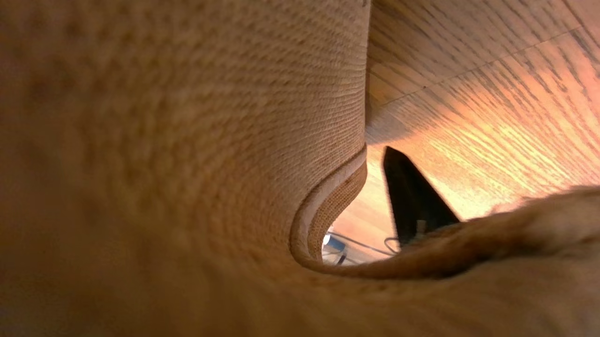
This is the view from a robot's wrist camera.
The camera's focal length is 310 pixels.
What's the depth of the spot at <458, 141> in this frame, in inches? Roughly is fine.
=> 10in from the camera.
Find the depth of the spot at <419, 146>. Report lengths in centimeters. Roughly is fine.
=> Looks like 27cm.
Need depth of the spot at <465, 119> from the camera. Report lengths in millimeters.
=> 214mm from the camera.
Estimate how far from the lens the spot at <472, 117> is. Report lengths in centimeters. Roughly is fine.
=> 21cm, roughly.
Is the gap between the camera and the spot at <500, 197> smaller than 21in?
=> Yep.
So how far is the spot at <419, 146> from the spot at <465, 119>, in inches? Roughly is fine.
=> roughly 2in
